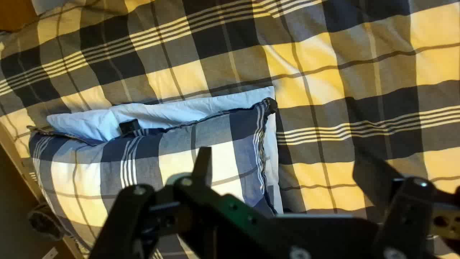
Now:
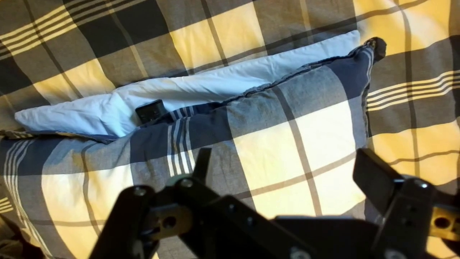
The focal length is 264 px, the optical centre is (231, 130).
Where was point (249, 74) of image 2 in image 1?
[196, 109]
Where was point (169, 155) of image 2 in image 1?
[122, 160]
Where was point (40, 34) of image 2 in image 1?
[66, 66]
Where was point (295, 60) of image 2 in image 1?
[225, 103]
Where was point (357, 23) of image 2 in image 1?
[272, 82]
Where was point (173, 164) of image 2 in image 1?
[122, 167]
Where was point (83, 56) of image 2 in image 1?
[91, 83]
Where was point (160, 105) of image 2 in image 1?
[135, 123]
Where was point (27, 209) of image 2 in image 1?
[43, 181]
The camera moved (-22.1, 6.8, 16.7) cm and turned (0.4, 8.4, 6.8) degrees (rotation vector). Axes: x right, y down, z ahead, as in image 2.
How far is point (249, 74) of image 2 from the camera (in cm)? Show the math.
Same point in image 1: (196, 109)
Lens distortion: small
Corrected for the turn = (196, 109) rotated by (-0.4, -8.4, -6.8) degrees = (153, 117)
Disparity in x = 153 − 249 = -96 px
Pixels from centre = 153 − 231 = -78 px
Depth = (focal length × move right − pixels from centre × move ahead) ÷ disparity = (264 × (-22.1) − (-78) × 16.7) ÷ (-96) = (-5834.4 − (-1302.6)) ÷ (-96) = -4531.8 ÷ (-96) = 47.2 cm
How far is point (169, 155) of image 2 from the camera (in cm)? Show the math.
Same point in image 1: (122, 160)
Lens distortion: small
Corrected for the turn = (122, 160) rotated by (-0.4, -8.4, -6.8) degrees = (78, 180)
Disparity in x = 78 − 169 = -91 px
Pixels from centre = 78 − 231 = -153 px
Depth = (focal length × move right − pixels from centre × move ahead) ÷ disparity = (264 × (-22.1) − (-153) × 16.7) ÷ (-91) = (-5834.4 − (-2555.1)) ÷ (-91) = -3279.3 ÷ (-91) = 36.0 cm
